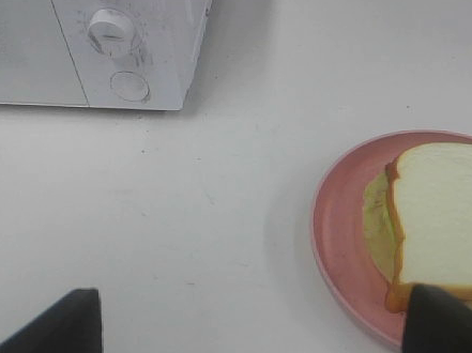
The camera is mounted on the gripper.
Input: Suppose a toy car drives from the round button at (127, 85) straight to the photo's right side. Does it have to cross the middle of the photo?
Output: yes
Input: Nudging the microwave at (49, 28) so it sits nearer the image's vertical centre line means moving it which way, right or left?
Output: right
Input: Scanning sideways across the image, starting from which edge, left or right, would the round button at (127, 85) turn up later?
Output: right
